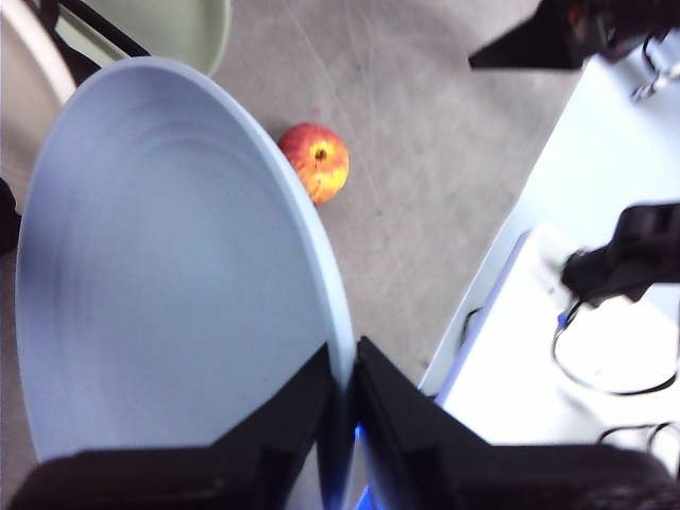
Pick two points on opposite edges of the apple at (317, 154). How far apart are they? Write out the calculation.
Real size ≈ 6.8 cm
Edges: (299, 124), (339, 189)
Size in pixels = √((339 - 299)² + (189 - 124)²) = 76 px
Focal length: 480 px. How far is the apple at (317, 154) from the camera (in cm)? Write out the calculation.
Depth = focal length · real size / size in pixels = 480 · 6.8 / 76 = 42.9 cm
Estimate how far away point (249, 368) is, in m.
0.168
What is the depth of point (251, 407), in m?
0.167
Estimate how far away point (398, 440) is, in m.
0.079
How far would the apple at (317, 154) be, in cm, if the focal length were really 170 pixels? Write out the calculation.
Depth = focal length · real size / size in pixels = 170 · 6.8 / 76 = 15.2 cm
